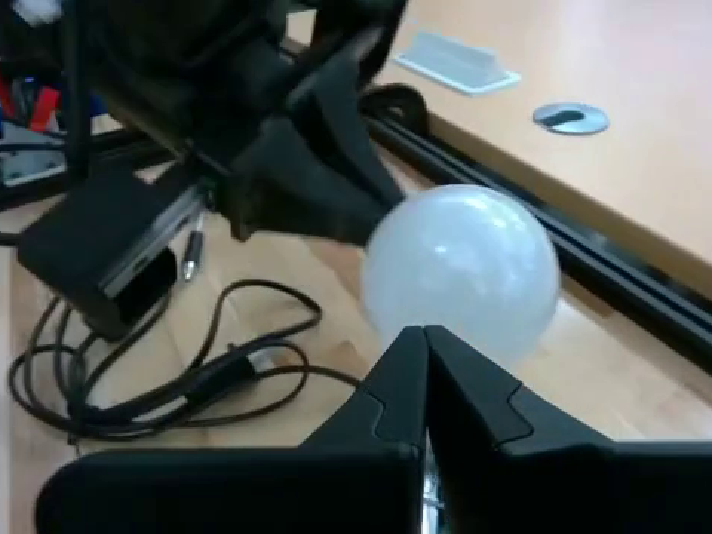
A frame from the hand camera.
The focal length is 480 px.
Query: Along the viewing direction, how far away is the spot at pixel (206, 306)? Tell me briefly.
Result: Depth: 33.6 cm.
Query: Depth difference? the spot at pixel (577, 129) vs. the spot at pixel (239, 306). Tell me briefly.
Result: The spot at pixel (577, 129) sits 12.8 cm further back.
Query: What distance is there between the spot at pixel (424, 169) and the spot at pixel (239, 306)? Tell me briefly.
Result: It's about 20.9 cm.
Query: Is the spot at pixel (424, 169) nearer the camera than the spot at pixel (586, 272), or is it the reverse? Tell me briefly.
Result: The spot at pixel (586, 272) sits closer.
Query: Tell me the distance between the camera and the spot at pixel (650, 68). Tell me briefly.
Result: Roughly 57.0 cm from the viewpoint.
